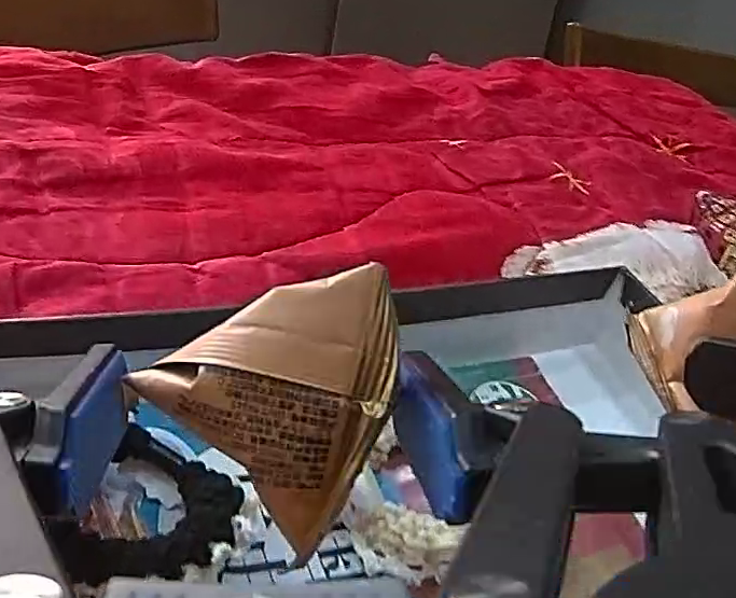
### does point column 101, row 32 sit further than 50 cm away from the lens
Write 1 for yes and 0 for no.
1

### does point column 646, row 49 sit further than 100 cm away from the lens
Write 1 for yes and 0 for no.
0

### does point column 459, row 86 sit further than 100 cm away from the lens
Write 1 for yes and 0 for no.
0

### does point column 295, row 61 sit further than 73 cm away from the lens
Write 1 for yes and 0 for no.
0

